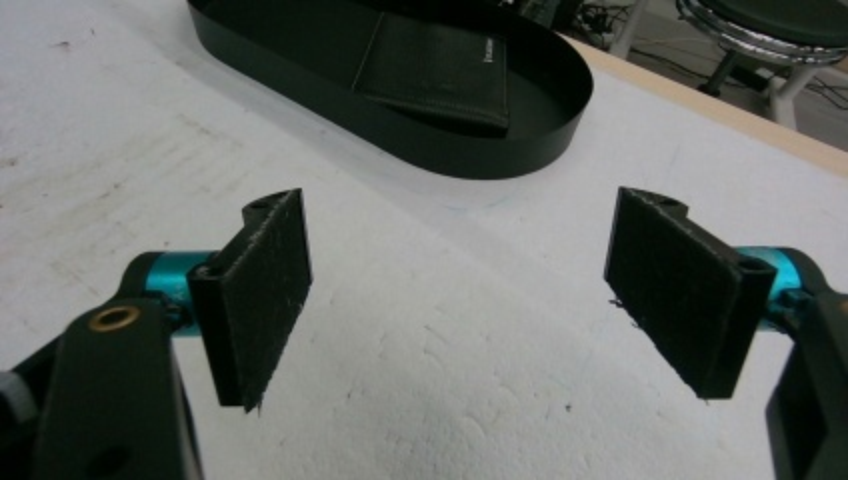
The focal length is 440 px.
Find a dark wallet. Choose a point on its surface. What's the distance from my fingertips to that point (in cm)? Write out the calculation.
Where the fingertips would meet: pixel (457, 265), depth ≈ 11.2 cm
Dark wallet: pixel (431, 75), depth ≈ 28.0 cm
Ahead = object depth - fingertip depth = 28.0 - 11.2 = 16.8 cm
Right of the fingertips ≈ -0.4 cm
Down from the fingertips ≈ -11.2 cm
Total distance = sqrt(ahead^2 + right^2 + down^2) = sqrt(16.8^2 + (-0.4)^2 + (-11.2)^2) = 20.2 cm
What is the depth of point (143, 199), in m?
0.21
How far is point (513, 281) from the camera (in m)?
0.21
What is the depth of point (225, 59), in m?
0.29
